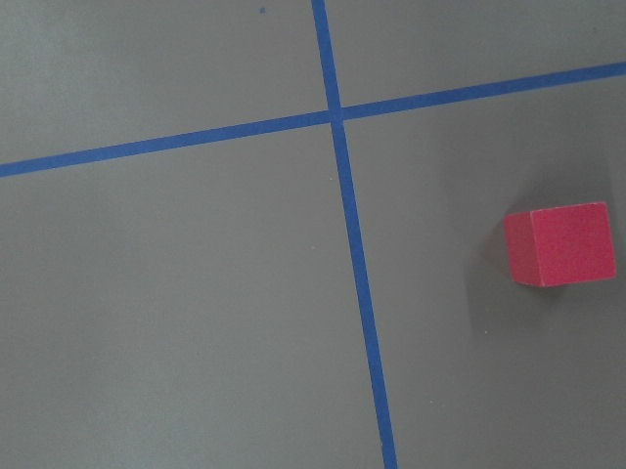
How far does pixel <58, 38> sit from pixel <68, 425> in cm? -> 31.1 cm
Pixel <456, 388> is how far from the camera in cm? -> 34.8 cm
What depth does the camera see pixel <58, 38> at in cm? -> 36.3 cm
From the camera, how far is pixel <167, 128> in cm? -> 35.9 cm
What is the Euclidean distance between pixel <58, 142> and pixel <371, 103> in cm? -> 25.1 cm
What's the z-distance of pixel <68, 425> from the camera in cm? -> 36.1 cm
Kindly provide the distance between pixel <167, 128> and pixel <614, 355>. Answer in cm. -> 38.6 cm
